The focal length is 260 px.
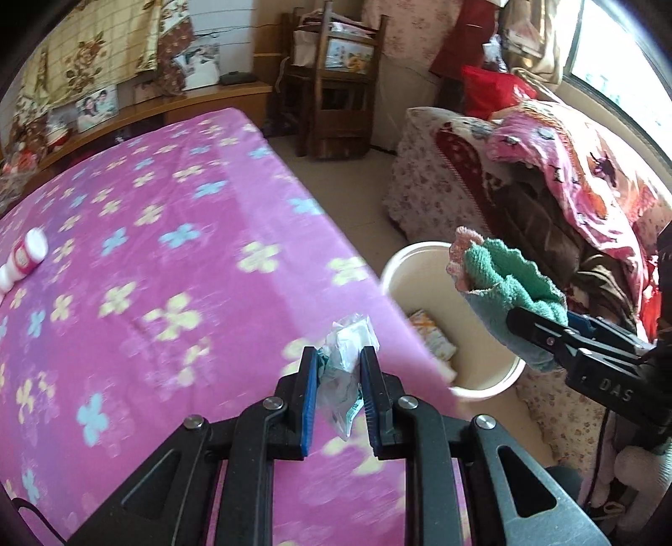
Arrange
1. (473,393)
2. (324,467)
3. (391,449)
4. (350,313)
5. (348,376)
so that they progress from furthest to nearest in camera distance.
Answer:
(473,393), (350,313), (324,467), (348,376), (391,449)

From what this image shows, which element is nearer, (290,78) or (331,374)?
(331,374)

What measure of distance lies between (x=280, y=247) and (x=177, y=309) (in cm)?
11.0

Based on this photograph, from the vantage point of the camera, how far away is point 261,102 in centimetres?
102.8

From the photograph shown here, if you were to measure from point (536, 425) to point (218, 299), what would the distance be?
0.954 metres

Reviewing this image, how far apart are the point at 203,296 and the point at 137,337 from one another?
6.8cm

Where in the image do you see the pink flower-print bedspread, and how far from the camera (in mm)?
[168, 252], 213 mm

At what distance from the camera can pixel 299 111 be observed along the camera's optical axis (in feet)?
3.644

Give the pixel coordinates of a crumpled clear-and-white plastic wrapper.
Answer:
[347, 357]

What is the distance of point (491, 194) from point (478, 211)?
0.205 ft

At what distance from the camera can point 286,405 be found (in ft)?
0.245

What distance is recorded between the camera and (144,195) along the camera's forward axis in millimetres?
265

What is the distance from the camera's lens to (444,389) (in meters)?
0.177

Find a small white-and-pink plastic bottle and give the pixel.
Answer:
[25, 258]

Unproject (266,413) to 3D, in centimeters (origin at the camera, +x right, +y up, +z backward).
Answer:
(-2.1, -3.7, -6.9)

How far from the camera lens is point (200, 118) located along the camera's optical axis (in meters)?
0.462

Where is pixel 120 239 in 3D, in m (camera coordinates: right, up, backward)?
(-0.244, 0.056, -0.214)

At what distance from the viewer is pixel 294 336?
0.610ft

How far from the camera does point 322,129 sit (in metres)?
1.104

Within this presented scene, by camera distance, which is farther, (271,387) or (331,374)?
(271,387)
